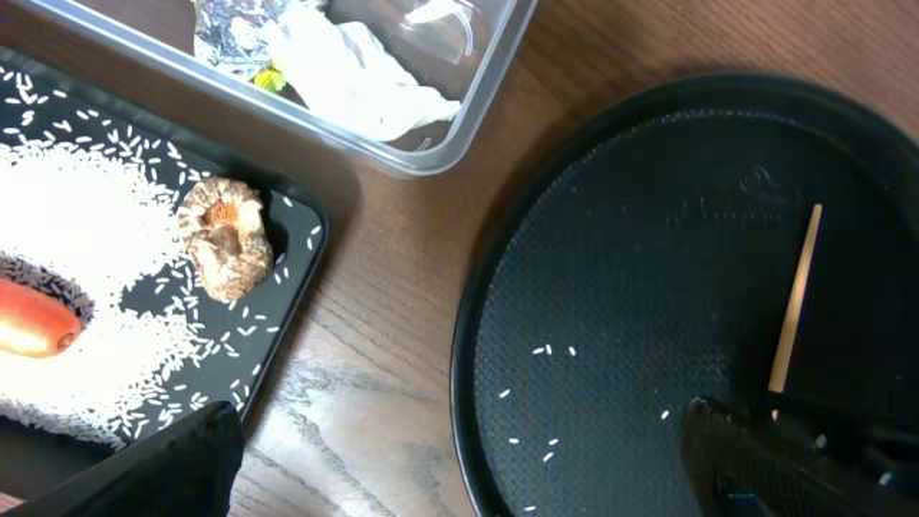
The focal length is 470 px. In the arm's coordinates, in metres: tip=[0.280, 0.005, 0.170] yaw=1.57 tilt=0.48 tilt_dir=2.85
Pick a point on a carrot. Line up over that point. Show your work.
Carrot: pixel (39, 325)
Spot straight below the gripper: (416, 318)
Gap right in the image ≈ -0.187 m
Gap up in the image ≈ 0.001 m
Image right, in the arm's axes = (cos(yaw), sin(yaw)) = (cos(1.57), sin(1.57)) = (0.001, 1.000)
Image up, in the arm's axes = (-sin(yaw), cos(yaw)) = (-1.000, 0.001)
Move = gap right · image right + gap up · image up = -0.187 · (0.001, 1.000) + 0.001 · (-1.000, 0.001) = (-0.001, -0.187) m
Goal = tip + move = (0.280, 0.005) + (-0.001, -0.187) = (0.279, -0.182) m
Distance to move = √((-0.001)² + (-0.187)²) = 0.187 m
Lined up to begin with (within 0.02 m)? 0.187 ≥ 0.02, so no
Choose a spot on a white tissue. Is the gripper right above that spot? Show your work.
White tissue: pixel (359, 91)
Spot straight below the gripper: (416, 318)
Gap right in the image ≈ -0.032 m
Gap up in the image ≈ 0.123 m
Image right, in the arm's axes = (cos(yaw), sin(yaw)) = (cos(1.57), sin(1.57)) = (0.001, 1.000)
Image up, in the arm's axes = (-sin(yaw), cos(yaw)) = (-1.000, 0.001)
Move = gap right · image right + gap up · image up = -0.032 · (0.001, 1.000) + 0.123 · (-1.000, 0.001) = (-0.123, -0.032) m
Goal = tip + move = (0.280, 0.005) + (-0.123, -0.032) = (0.157, -0.027) m
Distance to move = √((-0.123)² + (-0.032)²) = 0.127 m
Lined up (within 0.02 m)? 0.127 ≥ 0.02, so no
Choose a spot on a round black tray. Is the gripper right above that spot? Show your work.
Round black tray: pixel (633, 272)
Spot straight below the gripper: (416, 318)
Gap right in the image ≈ 0.132 m
Gap up in the image ≈ 0.027 m
Image right, in the arm's axes = (cos(yaw), sin(yaw)) = (cos(1.57), sin(1.57)) = (0.001, 1.000)
Image up, in the arm's axes = (-sin(yaw), cos(yaw)) = (-1.000, 0.001)
Move = gap right · image right + gap up · image up = 0.132 · (0.001, 1.000) + 0.027 · (-1.000, 0.001) = (-0.027, 0.132) m
Goal = tip + move = (0.280, 0.005) + (-0.027, 0.132) = (0.253, 0.137) m
Distance to move = √((-0.027)² + 0.132²) = 0.135 m
Lined up (within 0.02 m)? 0.135 ≥ 0.02, so no
